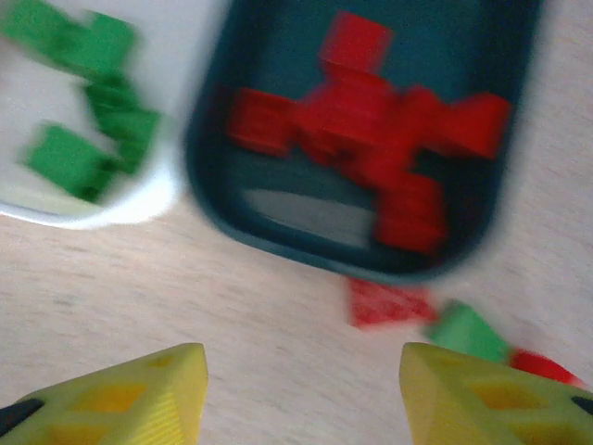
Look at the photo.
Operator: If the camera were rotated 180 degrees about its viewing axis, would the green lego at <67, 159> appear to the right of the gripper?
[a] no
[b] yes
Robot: b
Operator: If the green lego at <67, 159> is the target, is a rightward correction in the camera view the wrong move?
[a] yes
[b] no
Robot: a
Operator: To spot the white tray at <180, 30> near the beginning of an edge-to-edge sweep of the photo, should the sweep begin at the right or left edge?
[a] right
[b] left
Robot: b
